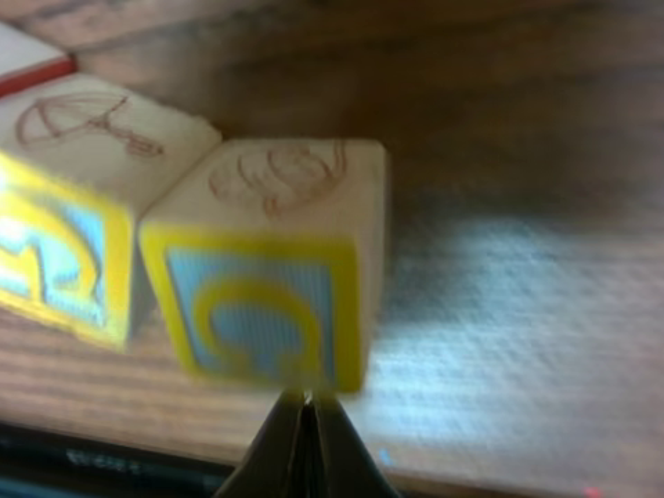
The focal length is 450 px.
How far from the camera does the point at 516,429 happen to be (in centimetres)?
10.7

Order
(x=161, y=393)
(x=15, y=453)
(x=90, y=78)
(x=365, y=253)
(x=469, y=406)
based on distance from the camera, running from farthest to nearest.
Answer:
(x=15, y=453)
(x=161, y=393)
(x=469, y=406)
(x=90, y=78)
(x=365, y=253)

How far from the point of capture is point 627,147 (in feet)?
0.22

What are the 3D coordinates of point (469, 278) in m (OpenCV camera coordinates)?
(0.026, 0.006, 0.086)

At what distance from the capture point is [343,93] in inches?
2.81

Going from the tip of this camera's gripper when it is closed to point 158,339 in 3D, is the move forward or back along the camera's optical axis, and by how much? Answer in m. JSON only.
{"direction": "forward", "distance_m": 0.021}

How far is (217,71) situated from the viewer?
0.07 m

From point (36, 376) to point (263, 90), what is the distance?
12.7 cm

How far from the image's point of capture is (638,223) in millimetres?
74

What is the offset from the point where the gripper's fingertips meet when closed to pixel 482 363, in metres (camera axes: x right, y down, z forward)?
(0.038, -0.010, 0.003)

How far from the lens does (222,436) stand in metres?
0.14

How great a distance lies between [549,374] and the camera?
9.5 centimetres

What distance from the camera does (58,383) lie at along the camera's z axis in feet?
0.46

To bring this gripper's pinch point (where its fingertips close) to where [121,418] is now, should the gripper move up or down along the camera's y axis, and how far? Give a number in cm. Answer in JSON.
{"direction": "down", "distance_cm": 2.1}

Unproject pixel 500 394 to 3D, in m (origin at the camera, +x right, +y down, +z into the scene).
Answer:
(0.037, 0.032, 0.102)

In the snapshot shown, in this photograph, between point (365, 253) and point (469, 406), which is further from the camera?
point (469, 406)

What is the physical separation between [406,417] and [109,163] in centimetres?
8.9

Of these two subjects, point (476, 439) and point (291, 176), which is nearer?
point (291, 176)

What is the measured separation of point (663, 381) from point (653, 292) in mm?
23

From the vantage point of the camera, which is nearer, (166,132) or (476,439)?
(166,132)

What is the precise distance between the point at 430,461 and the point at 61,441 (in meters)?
0.13

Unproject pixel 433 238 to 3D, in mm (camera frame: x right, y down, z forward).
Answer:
(18, -2, 83)

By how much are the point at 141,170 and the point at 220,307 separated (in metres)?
0.02

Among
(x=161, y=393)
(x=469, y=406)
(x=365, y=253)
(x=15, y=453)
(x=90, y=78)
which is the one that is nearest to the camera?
(x=365, y=253)

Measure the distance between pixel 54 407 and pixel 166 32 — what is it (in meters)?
0.14

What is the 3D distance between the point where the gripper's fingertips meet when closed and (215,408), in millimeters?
45

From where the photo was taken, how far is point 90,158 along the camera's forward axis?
0.195ft
